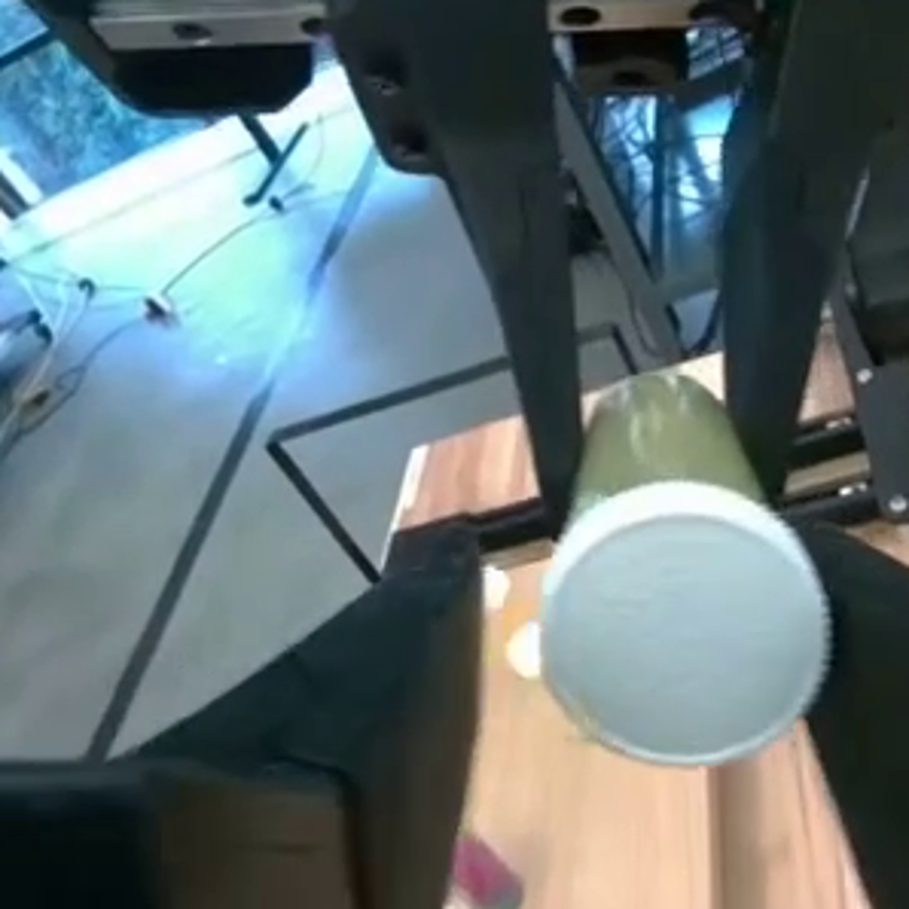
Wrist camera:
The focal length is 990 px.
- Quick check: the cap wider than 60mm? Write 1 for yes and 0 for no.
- 0
